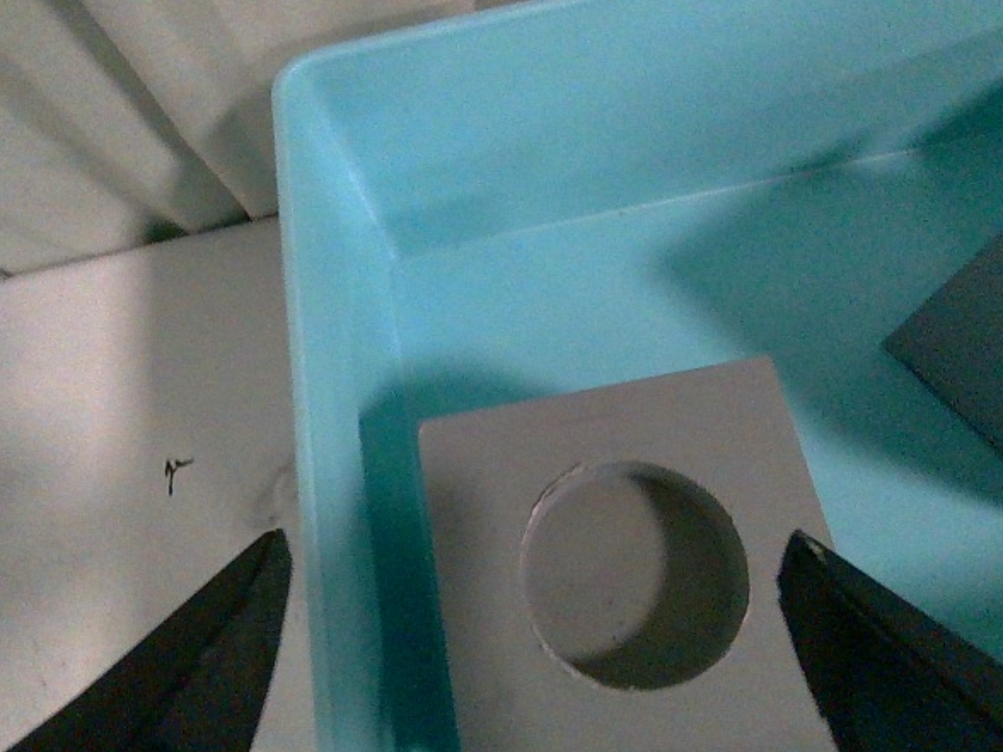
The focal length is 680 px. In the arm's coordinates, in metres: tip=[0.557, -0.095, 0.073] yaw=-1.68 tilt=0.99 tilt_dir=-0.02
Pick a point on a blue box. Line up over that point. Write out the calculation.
Blue box: at (331, 367)
Going straight down, the gripper lands at: (527, 605)
Offset right in the picture ≈ -0.050 m
Offset up in the picture ≈ 0.061 m
Picture right, in the arm's axes = (cos(yaw), sin(yaw)) = (cos(-1.68), sin(-1.68)) = (-0.109, -0.994)
Picture up, in the arm's axes = (-sin(yaw), cos(yaw)) = (0.994, -0.109)
Move = offset right × picture right + offset up × picture up = -0.050 × (-0.109, -0.994) + 0.061 × (0.994, -0.109) = (0.066, 0.043) m
New position = tip + move = (0.557, -0.095) + (0.066, 0.043) = (0.623, -0.052) m
Distance to move = √(0.066² + 0.043²) = 0.079 m
Lined up before moving (within 0.02 m)? 0.079 ≥ 0.02, so no
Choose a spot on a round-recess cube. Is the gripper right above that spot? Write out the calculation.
Round-recess cube: at (631, 578)
Going straight down, the gripper lands at: (527, 605)
Offset right in the picture ≈ 0.024 m
Offset up in the picture ≈ 0.008 m
Picture right, in the arm's axes = (cos(yaw), sin(yaw)) = (cos(-1.68), sin(-1.68)) = (-0.109, -0.994)
Picture up, in the arm's axes = (-sin(yaw), cos(yaw)) = (0.994, -0.109)
Move = offset right × picture right + offset up × picture up = 0.024 × (-0.109, -0.994) + 0.008 × (0.994, -0.109) = (0.005, -0.025) m
New position = tip + move = (0.557, -0.095) + (0.005, -0.025) = (0.562, -0.120) m
Distance to move = √(0.005² + (-0.025)²) = 0.025 m
Lined up (within 0.02 m)? 0.025 ≥ 0.02, so no
